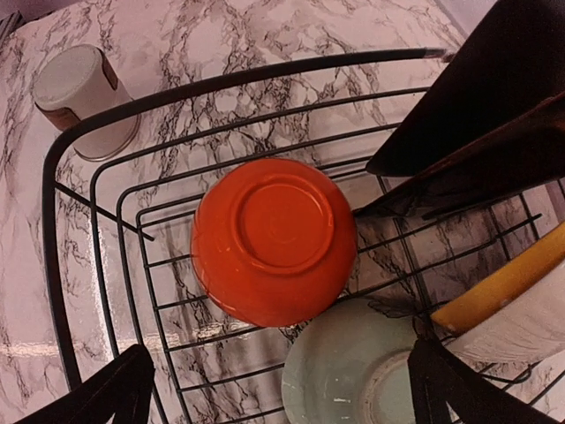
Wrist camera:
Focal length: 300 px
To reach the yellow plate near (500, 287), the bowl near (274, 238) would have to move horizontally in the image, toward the right.
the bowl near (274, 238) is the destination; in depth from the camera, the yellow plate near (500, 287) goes farther
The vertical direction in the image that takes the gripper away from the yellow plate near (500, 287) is down.
